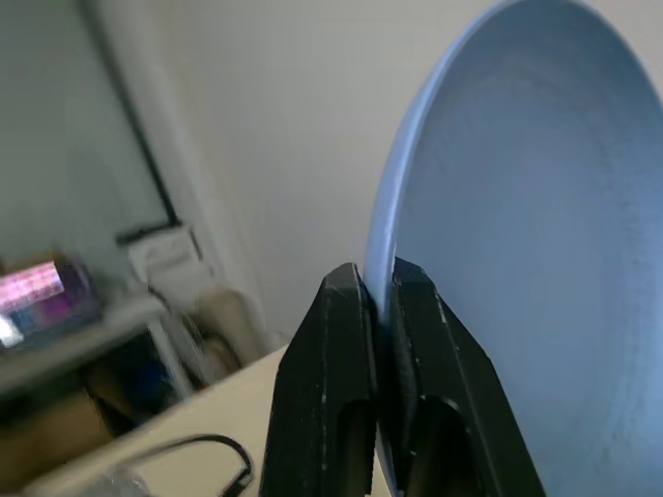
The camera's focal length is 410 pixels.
- Pixel (614, 155) is how far from the camera (cm)? Leave out the unit.
= 17
- Pixel (561, 119) is how far from the camera (cm)? Leave out the unit.
= 15
- Pixel (557, 91) is how far from the camera (cm)? Leave out the unit.
= 15
- Pixel (655, 198) is how far from the camera (cm)? Leave out the unit.
= 17
- Pixel (487, 290) is how far from the camera (cm)? Leave out the unit.
= 13
- Pixel (425, 114) is how far from the camera (cm)? Leave out the unit.
= 9
- is the camera less than 10 cm away from pixel (655, 282)
(Y/N)
= N
